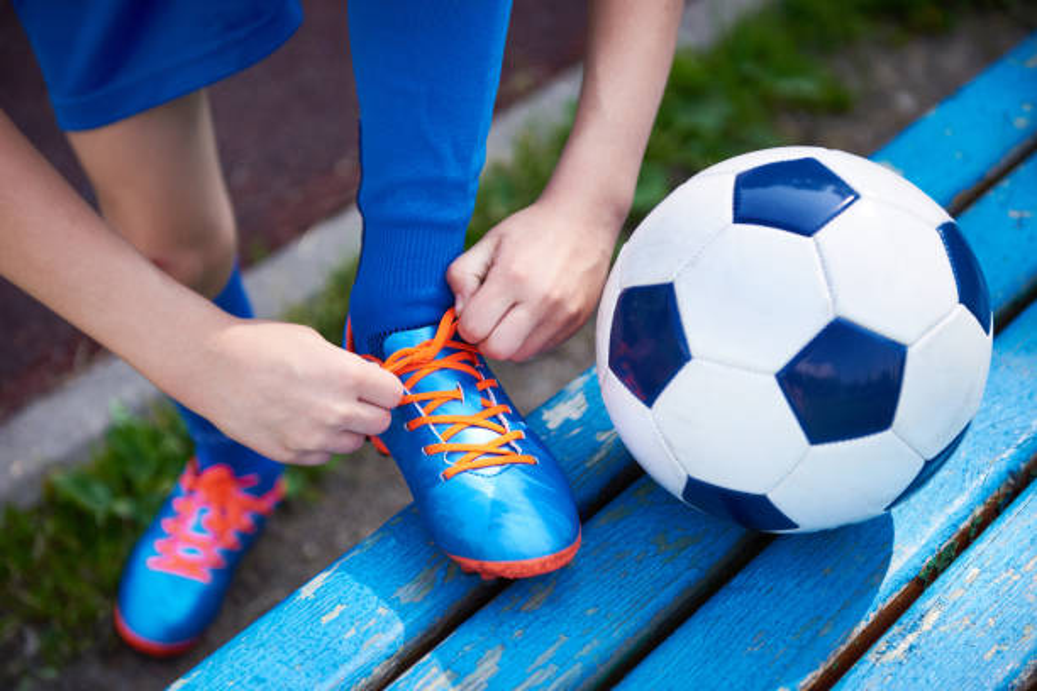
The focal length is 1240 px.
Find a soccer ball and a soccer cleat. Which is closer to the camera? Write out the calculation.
Soccer ball: at (793, 341), depth ≈ 61.3 cm
Soccer cleat: at (476, 459), depth ≈ 70.0 cm
Compare the depths: 61.3 < 70.0
Closer to the camera: soccer ball
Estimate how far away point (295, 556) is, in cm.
101.5
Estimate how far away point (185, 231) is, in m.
0.829
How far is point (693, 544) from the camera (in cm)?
70.2
